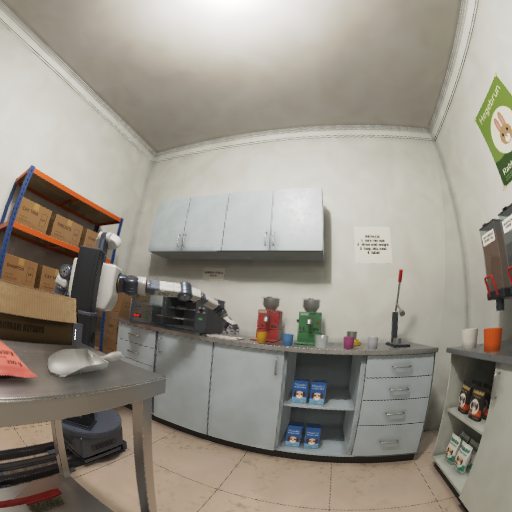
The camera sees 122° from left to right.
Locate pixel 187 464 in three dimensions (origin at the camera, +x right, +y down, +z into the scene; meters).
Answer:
(-0.426, 1.296, 1.060)

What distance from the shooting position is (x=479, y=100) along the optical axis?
1003mm

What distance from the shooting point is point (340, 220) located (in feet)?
6.906

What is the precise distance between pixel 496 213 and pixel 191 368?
2543 millimetres

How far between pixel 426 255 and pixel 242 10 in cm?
254.0

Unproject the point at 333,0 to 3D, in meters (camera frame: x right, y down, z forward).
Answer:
(0.558, -1.840, 0.962)

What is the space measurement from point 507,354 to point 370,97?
2.353 metres

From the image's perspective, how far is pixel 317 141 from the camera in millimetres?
2410

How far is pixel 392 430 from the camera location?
1072mm

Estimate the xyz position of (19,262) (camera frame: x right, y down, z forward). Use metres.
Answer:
(-1.686, 0.046, 1.129)

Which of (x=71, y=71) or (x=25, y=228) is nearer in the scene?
(x=25, y=228)

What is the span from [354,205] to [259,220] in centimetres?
91.8

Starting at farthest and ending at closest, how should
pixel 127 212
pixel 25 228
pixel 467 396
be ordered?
pixel 127 212 → pixel 25 228 → pixel 467 396

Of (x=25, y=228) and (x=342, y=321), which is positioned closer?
(x=25, y=228)

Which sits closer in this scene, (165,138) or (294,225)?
(294,225)

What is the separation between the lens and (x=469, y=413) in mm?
735

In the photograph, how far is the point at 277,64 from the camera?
165.5cm

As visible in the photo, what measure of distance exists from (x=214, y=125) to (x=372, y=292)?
243.5 cm

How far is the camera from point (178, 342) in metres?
1.654

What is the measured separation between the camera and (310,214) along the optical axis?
1.887 m

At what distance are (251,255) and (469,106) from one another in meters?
2.402

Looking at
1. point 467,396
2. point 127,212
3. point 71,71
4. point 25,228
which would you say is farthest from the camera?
point 127,212

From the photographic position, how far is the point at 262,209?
79.66 inches
